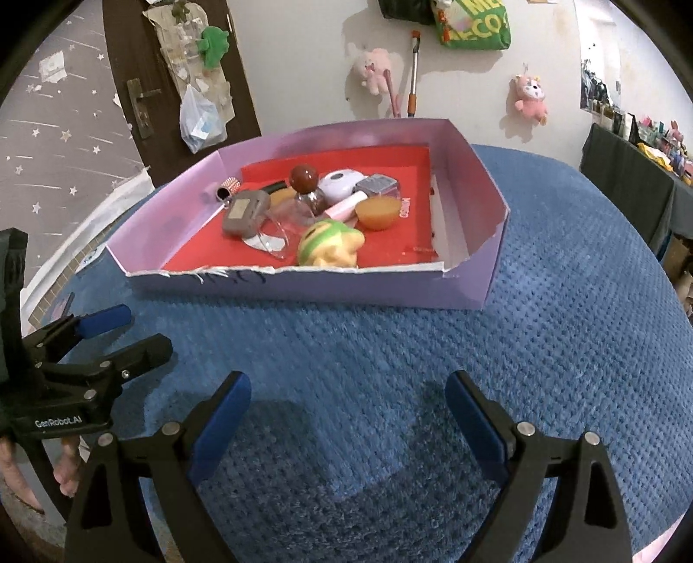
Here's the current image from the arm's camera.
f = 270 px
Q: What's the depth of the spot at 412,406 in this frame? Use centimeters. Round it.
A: Roughly 12 centimeters.
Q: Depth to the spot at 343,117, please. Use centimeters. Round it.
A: Roughly 114 centimeters.
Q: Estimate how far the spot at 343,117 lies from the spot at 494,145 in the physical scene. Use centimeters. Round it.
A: Roughly 79 centimeters.
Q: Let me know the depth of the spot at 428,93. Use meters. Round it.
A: Roughly 0.92 meters.
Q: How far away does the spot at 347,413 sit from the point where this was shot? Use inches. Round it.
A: Roughly 5 inches.
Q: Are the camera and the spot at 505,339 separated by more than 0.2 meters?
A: No.
